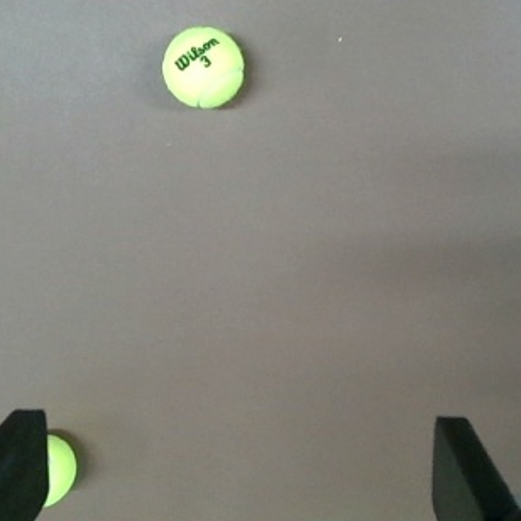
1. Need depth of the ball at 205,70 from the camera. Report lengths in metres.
~0.536 m
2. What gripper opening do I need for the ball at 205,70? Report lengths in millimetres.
~69 mm
